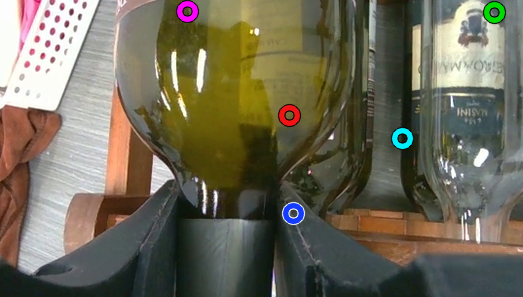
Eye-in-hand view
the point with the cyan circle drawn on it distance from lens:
35.6 cm
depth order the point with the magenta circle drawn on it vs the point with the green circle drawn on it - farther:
The point with the green circle drawn on it
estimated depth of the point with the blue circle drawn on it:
11.1 cm
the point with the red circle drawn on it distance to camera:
11.3 cm
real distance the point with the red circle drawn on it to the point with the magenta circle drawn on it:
3.8 cm
